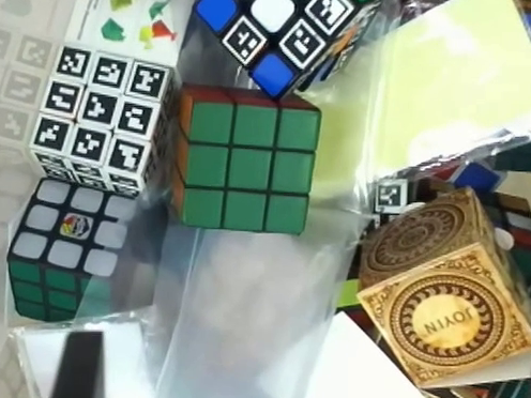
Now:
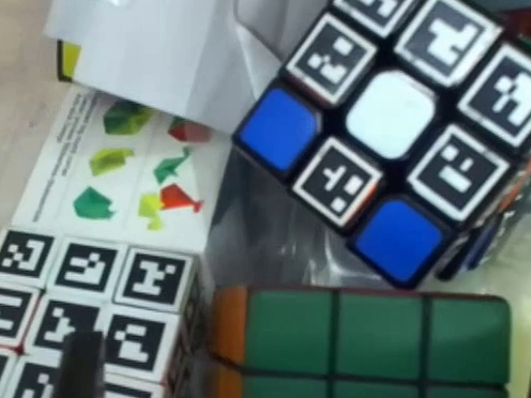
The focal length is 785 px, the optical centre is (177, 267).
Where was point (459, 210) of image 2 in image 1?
[302, 63]
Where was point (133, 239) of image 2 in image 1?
[136, 55]
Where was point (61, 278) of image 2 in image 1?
[95, 79]
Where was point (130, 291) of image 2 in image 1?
[134, 88]
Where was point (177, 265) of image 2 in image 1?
[160, 74]
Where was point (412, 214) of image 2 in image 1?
[280, 62]
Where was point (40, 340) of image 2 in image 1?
[85, 115]
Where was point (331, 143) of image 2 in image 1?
[242, 19]
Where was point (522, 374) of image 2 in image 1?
[345, 138]
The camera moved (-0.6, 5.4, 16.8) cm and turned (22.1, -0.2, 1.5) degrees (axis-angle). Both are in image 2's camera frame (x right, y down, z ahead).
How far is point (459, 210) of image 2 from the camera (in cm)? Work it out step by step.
Same point in image 1: (302, 63)
Lens distortion: small
With the camera's turn undone = (302, 63) rotated by (-22.1, 0.2, -1.5) degrees = (300, 368)
Shift in x = 300 - 459 = -159 px
Pixels from centre = 300 - 177 = 123 px
Depth = (focal length × move right - pixels from centre × move ahead) / shift = (785 × (-0.6) - 123 × 16.8) / (-159) = (-471 - 2066.4) / (-159) = -2537.4 / (-159) = 16.0 cm
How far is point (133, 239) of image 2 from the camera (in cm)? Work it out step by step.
Same point in image 1: (136, 55)
Lens distortion: small
With the camera's turn undone = (136, 55) rotated by (-22.1, 0.2, -1.5) degrees = (138, 364)
Shift in y = 364 - 239 = 125 px
Pixels from centre = 364 - 267 = 97 px
Depth = (focal length × move down - pixels from centre × move ahead) / shift = (785 × 5.4 - 97 × 16.8) / 125 = (4239 - 1629.6) / 125 = 2609.4 / 125 = 20.9 cm
